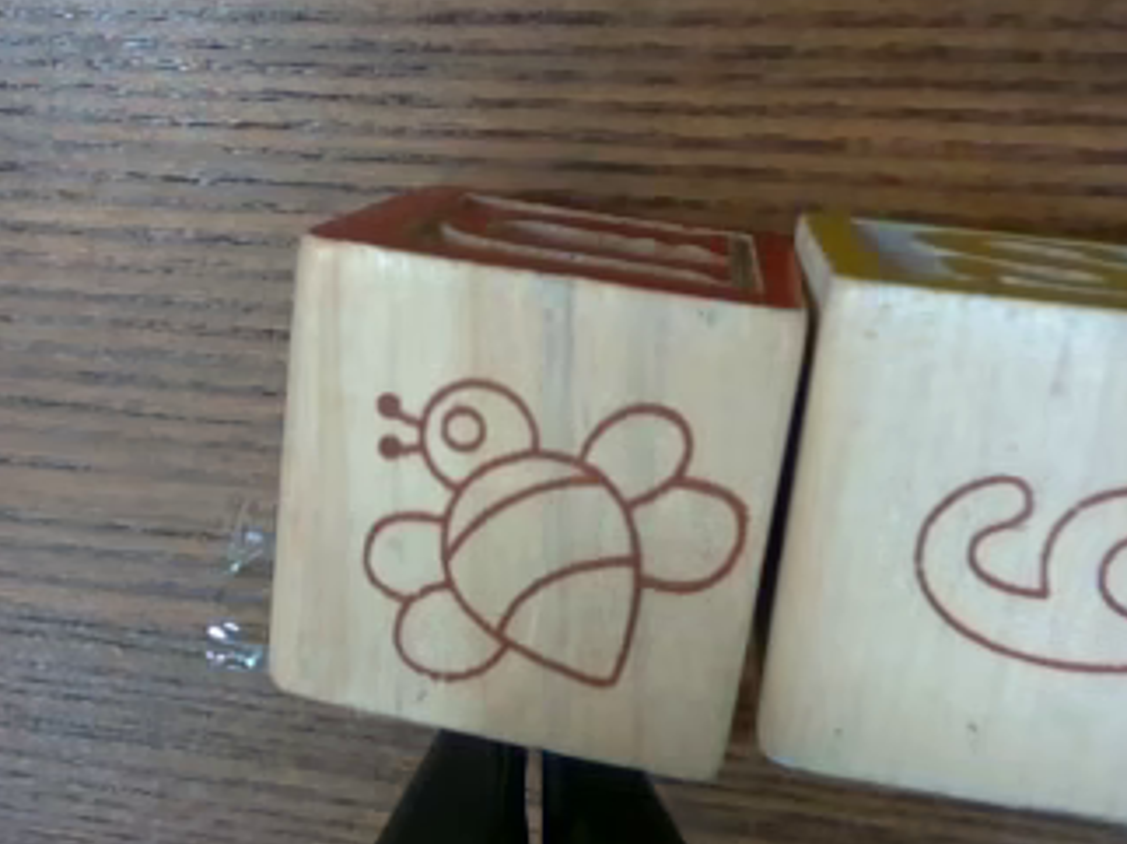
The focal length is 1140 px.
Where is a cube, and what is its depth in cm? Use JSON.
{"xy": [547, 351], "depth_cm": 6.5}
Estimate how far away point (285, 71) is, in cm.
9.5
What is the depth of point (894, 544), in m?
0.064
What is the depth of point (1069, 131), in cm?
8.6
